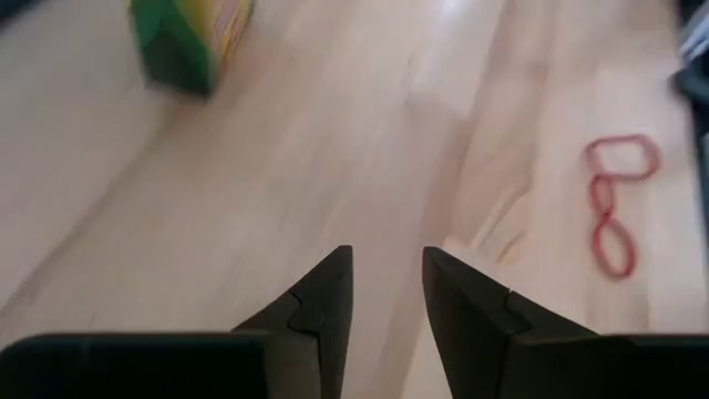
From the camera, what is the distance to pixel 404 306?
0.156 m

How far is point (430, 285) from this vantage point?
9.5cm

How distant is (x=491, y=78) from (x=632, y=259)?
0.467 ft

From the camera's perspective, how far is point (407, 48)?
217 mm

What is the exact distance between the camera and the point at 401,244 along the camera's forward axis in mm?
167

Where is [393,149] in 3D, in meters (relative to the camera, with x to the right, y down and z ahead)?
(0.019, -0.028, 0.186)

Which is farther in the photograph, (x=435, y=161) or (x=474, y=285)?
(x=435, y=161)

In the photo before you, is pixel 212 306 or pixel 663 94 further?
pixel 663 94

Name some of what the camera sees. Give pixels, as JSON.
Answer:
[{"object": "red rubber band", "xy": [613, 200]}]

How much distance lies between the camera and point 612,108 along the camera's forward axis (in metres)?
0.271

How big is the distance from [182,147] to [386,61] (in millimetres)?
122

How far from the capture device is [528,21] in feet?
0.909

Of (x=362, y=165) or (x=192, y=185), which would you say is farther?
(x=362, y=165)

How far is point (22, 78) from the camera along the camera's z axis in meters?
0.137

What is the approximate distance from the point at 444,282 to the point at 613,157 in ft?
0.765

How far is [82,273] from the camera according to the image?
4.76 inches

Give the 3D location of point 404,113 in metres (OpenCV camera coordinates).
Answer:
(0.026, -0.049, 0.197)

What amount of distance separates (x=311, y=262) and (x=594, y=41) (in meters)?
0.312
